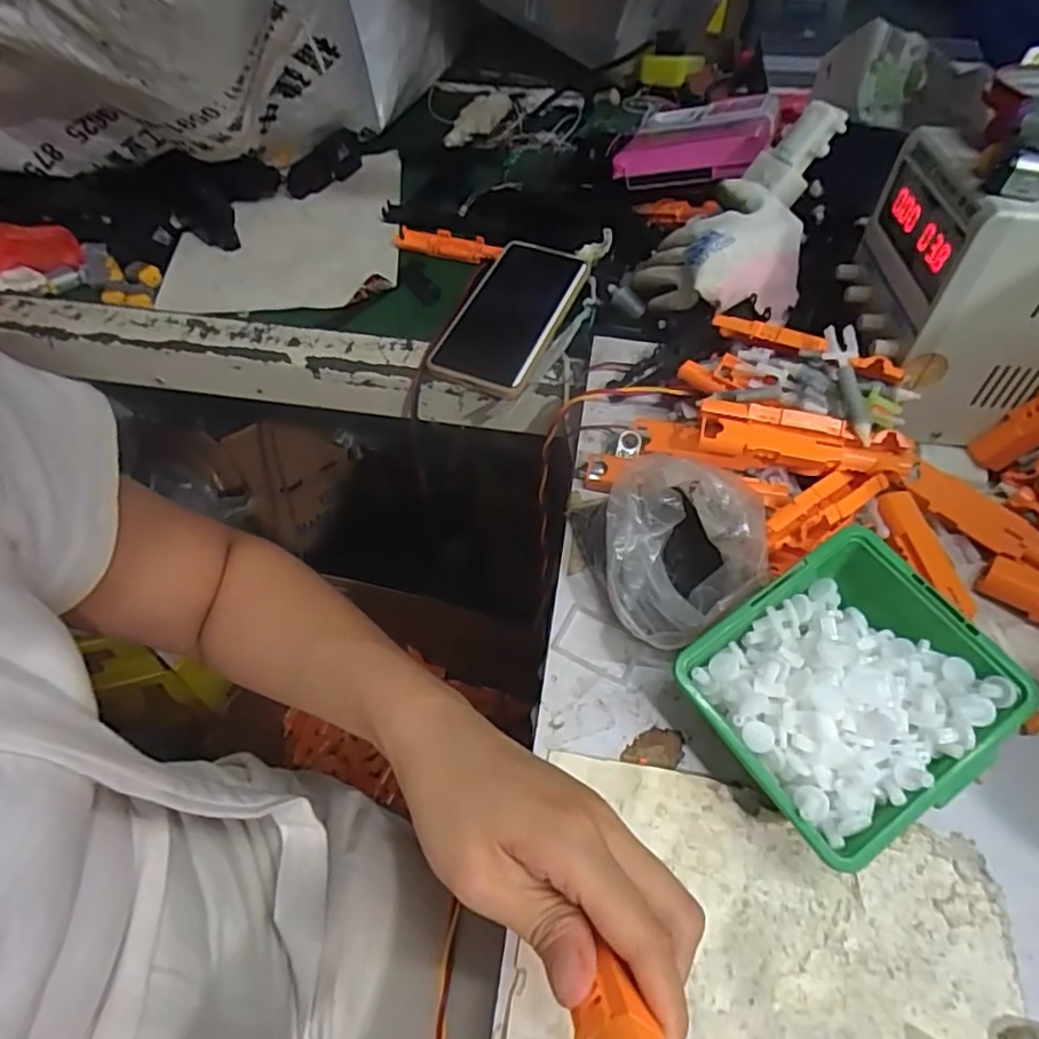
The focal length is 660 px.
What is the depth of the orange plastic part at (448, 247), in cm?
63.0
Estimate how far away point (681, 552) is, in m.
0.32
